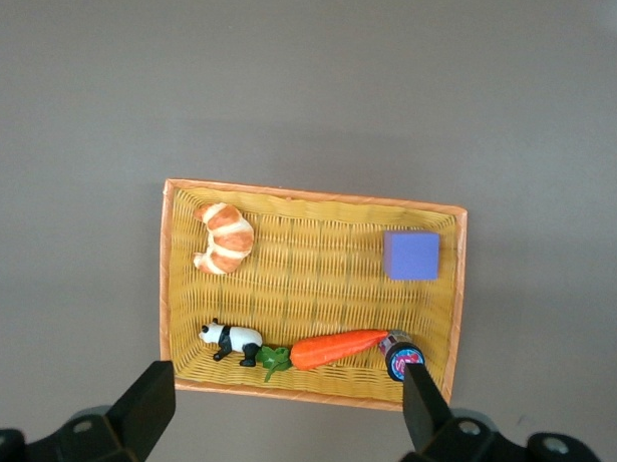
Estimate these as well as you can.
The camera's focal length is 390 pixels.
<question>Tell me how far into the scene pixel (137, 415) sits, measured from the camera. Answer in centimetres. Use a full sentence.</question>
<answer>From where the picture was taken, pixel (137, 415) is about 11.9 centimetres away.</answer>
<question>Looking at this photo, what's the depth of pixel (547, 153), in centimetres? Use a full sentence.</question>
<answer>The camera is separated from pixel (547, 153) by 55.1 centimetres.</answer>
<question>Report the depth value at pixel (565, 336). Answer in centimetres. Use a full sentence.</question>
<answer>Pixel (565, 336) sits 57.0 centimetres from the camera.</answer>
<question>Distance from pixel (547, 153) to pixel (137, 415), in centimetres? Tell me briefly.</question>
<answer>Straight-line distance, pixel (137, 415) to pixel (547, 153): 61.0 centimetres.</answer>
